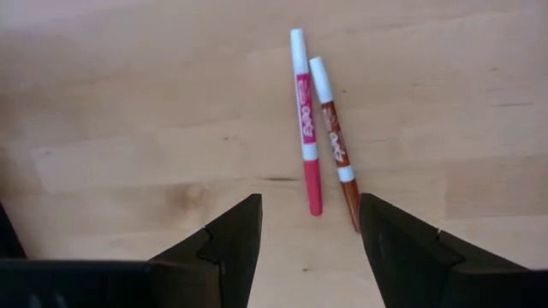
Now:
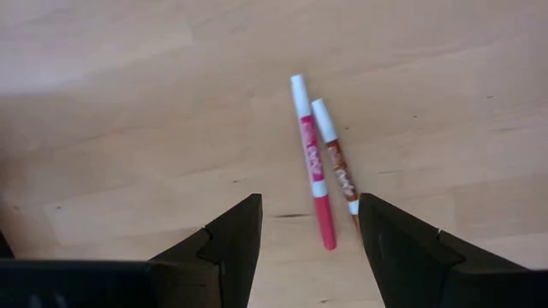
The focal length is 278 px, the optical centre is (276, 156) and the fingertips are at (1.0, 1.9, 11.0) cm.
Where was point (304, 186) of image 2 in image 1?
[295, 146]
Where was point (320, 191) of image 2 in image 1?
[311, 154]
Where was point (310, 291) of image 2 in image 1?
[294, 260]
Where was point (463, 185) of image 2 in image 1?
[458, 160]
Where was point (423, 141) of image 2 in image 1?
[420, 111]
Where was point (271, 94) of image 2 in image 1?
[268, 49]
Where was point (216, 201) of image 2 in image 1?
[205, 158]
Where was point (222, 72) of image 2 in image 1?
[219, 21]
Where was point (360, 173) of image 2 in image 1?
[353, 139]
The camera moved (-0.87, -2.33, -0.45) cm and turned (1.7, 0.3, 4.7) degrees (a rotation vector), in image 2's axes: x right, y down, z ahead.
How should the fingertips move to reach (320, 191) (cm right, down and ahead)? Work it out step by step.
In image 1: (311, 154)
Lens distortion: small
With the camera's turn undone = (311, 154) rotated by (-1.7, -0.3, -4.7) degrees = (310, 159)
Parallax in y = 159 − 191 = -32 px
Pixels from centre = 159 − 156 = 3 px
Depth = (focal length × move down − pixels from centre × move ahead) ÷ parallax = (278 × (-2.33) − 3 × (-0.45)) ÷ (-32) = (-647.74 − (-1.35)) ÷ (-32) = -646.39 ÷ (-32) = 20.2 cm
Right of the camera = (x − centre x) × depth ÷ focal length = (320 − 276) × 20.2 ÷ 278 = 3.2 cm
Down from the camera = (y − centre y) × depth ÷ focal length = (191 − 156) × 20.2 ÷ 278 = 2.5 cm
Offset = (right, down, depth) − fingertips = (3.2, 2.5, 20.2) − (1.0, 1.9, 11.0) = (2.2, 0.6, 9.2) cm
If I closed now, would that point be between the fingertips? no
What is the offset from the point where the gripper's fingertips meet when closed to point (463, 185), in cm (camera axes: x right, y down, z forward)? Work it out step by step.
In image 1: (458, 160)
Lens distortion: small
With the camera's turn undone = (458, 160) rotated by (-1.7, -0.3, -4.7) degrees = (456, 153)
Parallax in y = 153 − 185 = -32 px
Pixels from centre = 153 − 156 = -3 px
Depth = (focal length × move down − pixels from centre × move ahead) ÷ parallax = (278 × (-2.33) − (-3) × (-0.45)) ÷ (-32) = (-647.74 − 1.35) ÷ (-32) = -649.09 ÷ (-32) = 20.3 cm
Right of the camera = (x − centre x) × depth ÷ focal length = (463 − 276) × 20.3 ÷ 278 = 13.7 cm
Down from the camera = (y − centre y) × depth ÷ focal length = (185 − 156) × 20.3 ÷ 278 = 2.1 cm
Offset = (right, down, depth) − fingertips = (13.7, 2.1, 20.3) − (1.0, 1.9, 11.0) = (12.7, 0.2, 9.3) cm
If I closed now, would that point be between the fingertips? no
